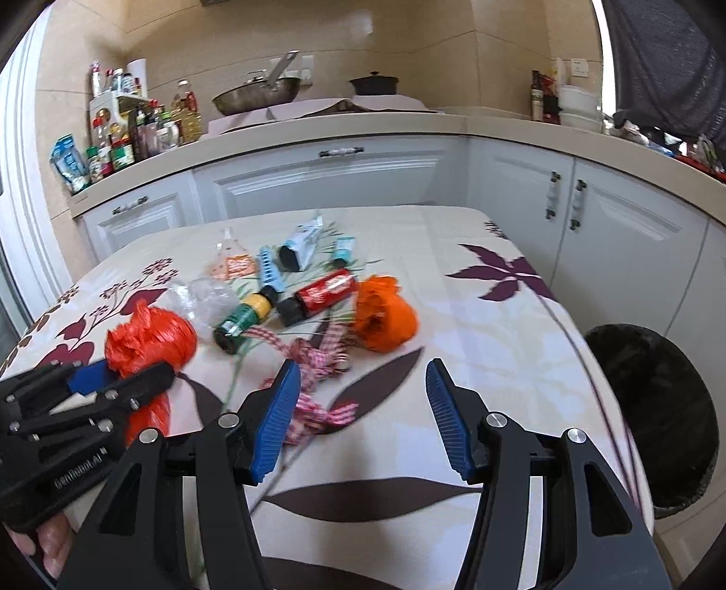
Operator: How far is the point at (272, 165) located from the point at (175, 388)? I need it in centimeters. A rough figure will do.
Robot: approx 63cm
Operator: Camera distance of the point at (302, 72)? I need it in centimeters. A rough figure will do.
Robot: 89cm, roughly.
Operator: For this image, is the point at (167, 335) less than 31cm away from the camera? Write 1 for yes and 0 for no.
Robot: 1
